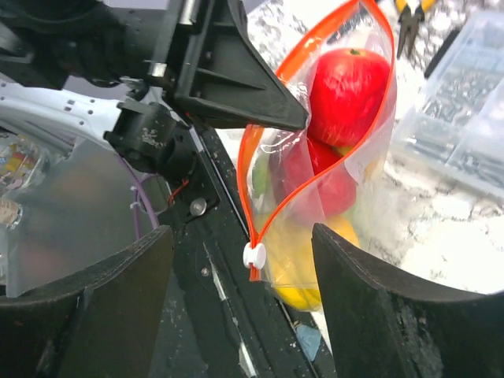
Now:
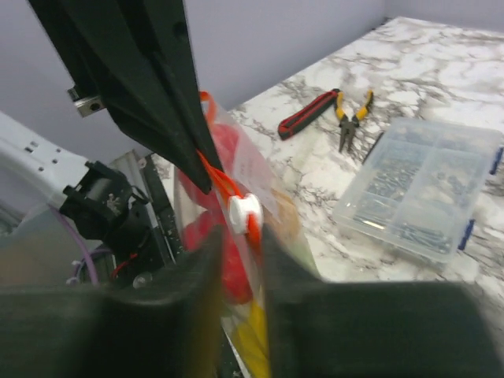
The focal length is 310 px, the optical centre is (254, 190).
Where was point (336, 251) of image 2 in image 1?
[388, 178]
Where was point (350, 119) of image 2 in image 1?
[413, 11]
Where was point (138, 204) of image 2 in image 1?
[179, 128]
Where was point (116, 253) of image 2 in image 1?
[169, 181]
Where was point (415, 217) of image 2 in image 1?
[481, 142]
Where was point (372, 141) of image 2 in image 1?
[440, 41]
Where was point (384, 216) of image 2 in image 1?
[445, 140]
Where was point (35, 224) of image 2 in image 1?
[86, 148]
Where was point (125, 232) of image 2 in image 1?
[175, 162]
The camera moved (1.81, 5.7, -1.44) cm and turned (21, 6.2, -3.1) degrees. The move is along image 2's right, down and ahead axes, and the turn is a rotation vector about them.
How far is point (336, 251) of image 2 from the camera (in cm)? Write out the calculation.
Match in image 1: (388, 178)
Lens distortion: small
Corrected for the turn = (388, 178) rotated by (-21, -6.2, 3.1) degrees = (353, 300)
Shift in y = 300 - 251 = 49 px
Pixels from centre = 300 - 190 = 110 px
Depth = (focal length * move down - pixels from centre * move ahead) / shift = (310 * 5.7 - 110 * (-1.44)) / 49 = (1767 - (-158.4)) / 49 = 1925.4 / 49 = 39.3 cm
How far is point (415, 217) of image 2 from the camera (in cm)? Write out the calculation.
Match in image 1: (481, 142)
Lens distortion: small
Corrected for the turn = (481, 142) rotated by (-21, -6.2, 3.1) degrees = (435, 267)
Shift in y = 267 - 217 = 50 px
Pixels from centre = 267 - 190 = 77 px
Depth = (focal length * move down - pixels from centre * move ahead) / shift = (310 * 5.7 - 77 * (-1.44)) / 50 = (1767 - (-110.88)) / 50 = 1877.88 / 50 = 37.6 cm
